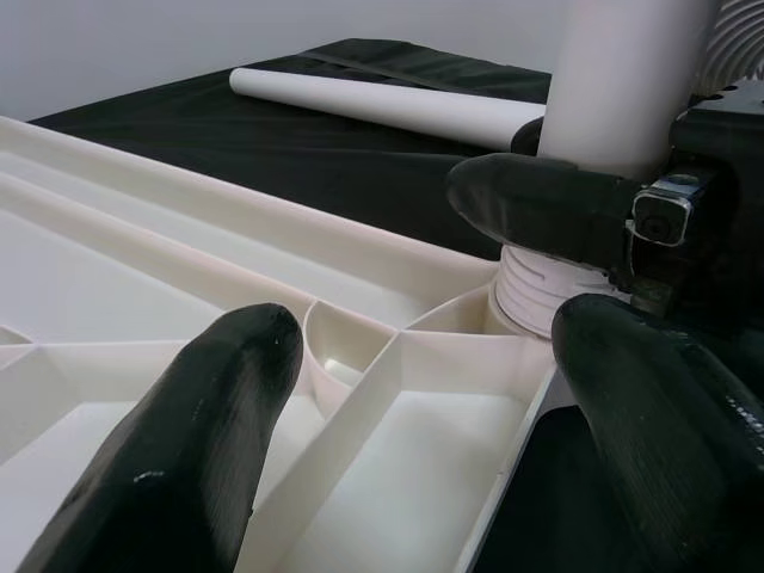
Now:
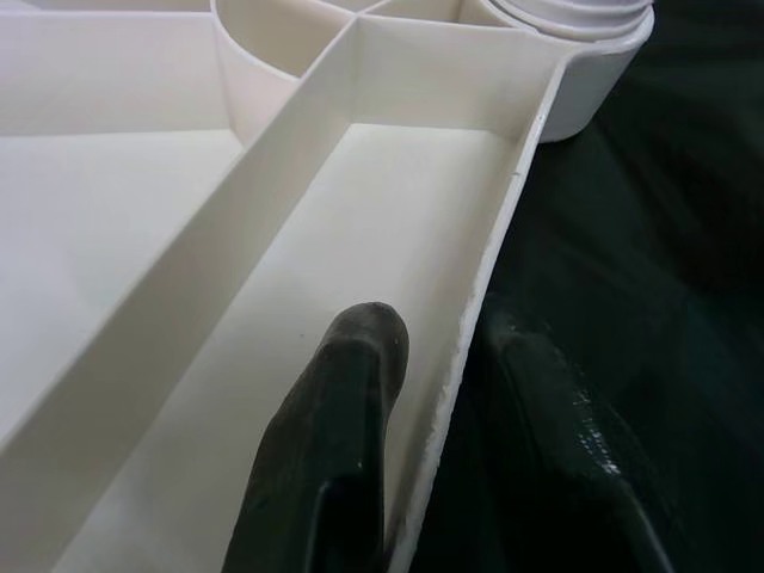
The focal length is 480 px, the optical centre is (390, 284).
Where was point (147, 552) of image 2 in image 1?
out of view
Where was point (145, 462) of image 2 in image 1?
out of view
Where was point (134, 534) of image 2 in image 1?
out of view
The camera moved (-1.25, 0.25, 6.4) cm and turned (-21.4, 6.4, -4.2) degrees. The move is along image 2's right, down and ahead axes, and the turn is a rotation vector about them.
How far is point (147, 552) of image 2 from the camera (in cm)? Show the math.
Same point in image 1: out of view, so can't triangulate
Depth ≈ 9.7 cm
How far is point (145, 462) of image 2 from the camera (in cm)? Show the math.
Same point in image 1: out of view, so can't triangulate
Depth ≈ 10.9 cm
